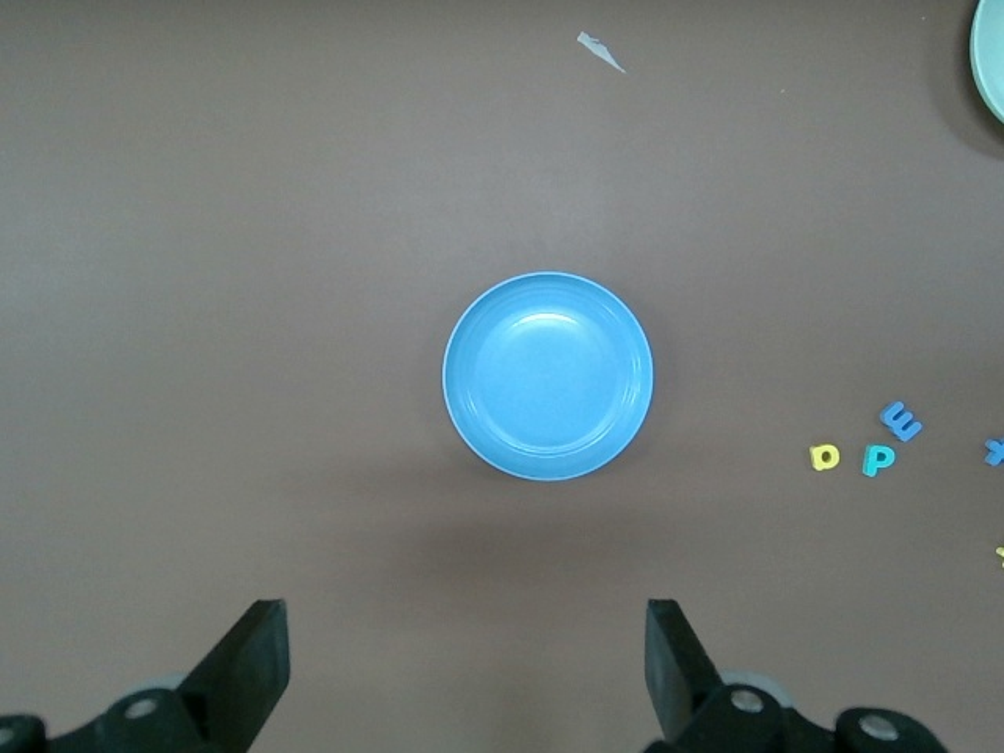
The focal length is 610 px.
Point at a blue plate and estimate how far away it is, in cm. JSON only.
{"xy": [549, 356], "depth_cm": 58.5}
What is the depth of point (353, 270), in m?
0.587
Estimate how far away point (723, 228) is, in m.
0.575
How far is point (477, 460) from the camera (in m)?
0.606
